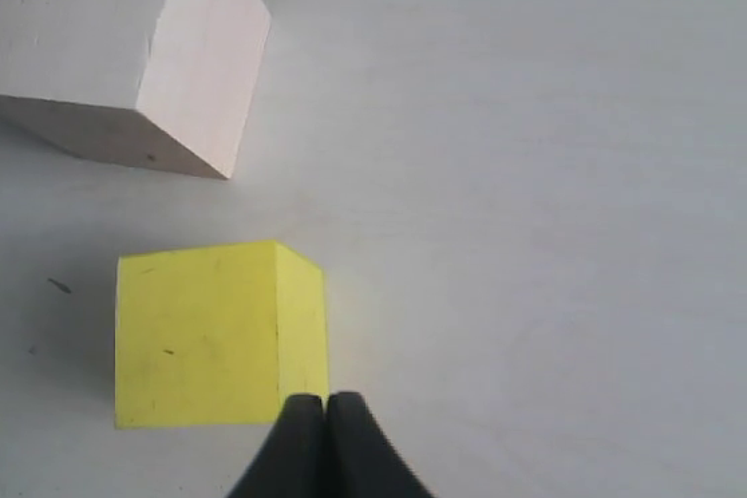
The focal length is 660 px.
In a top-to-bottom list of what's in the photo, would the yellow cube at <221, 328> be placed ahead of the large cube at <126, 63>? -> no
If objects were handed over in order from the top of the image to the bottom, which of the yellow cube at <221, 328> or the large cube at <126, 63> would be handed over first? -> the large cube
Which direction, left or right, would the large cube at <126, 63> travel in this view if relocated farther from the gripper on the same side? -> left
